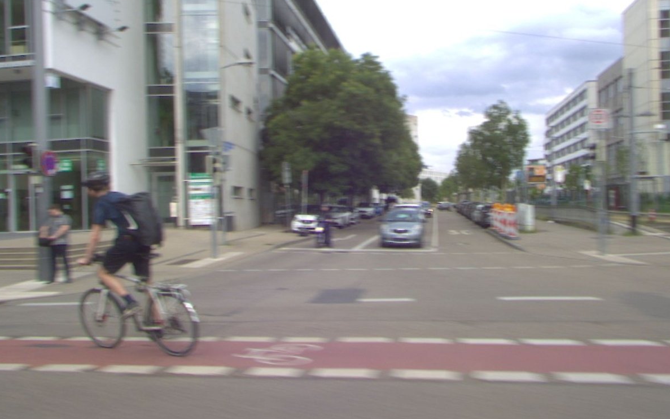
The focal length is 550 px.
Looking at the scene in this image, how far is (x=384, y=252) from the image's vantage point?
19.3 meters

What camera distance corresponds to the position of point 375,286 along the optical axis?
1095 centimetres

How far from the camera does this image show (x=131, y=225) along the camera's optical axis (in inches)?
228

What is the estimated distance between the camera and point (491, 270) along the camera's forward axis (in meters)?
12.9

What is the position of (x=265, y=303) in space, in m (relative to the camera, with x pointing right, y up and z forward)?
(-1.17, -1.52, 9.40)

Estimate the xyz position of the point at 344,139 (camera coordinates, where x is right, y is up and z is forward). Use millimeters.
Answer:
(591, 3946, 32685)

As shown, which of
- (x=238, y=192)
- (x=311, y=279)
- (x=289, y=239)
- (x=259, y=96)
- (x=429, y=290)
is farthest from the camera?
(x=259, y=96)

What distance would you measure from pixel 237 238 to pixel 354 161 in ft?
34.3

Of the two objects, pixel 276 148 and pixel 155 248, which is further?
pixel 276 148

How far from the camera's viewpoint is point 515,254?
16.9 metres

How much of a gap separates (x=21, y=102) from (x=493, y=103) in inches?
988

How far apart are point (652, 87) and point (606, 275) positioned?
206ft

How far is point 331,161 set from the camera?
31.3 metres

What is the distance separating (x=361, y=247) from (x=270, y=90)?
68.3 ft

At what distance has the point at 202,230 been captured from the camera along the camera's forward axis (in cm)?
2567

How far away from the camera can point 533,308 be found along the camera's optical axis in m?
8.00

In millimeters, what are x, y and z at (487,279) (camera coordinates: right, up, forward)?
(3124, -1369, 11264)

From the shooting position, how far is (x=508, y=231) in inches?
987

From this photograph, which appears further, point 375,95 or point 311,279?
point 375,95

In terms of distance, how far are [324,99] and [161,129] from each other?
9251mm

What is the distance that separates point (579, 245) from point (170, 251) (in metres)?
16.2

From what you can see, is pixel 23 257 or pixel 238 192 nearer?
pixel 23 257

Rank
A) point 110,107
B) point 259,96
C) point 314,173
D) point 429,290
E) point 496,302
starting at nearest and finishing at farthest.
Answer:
point 496,302
point 429,290
point 110,107
point 314,173
point 259,96
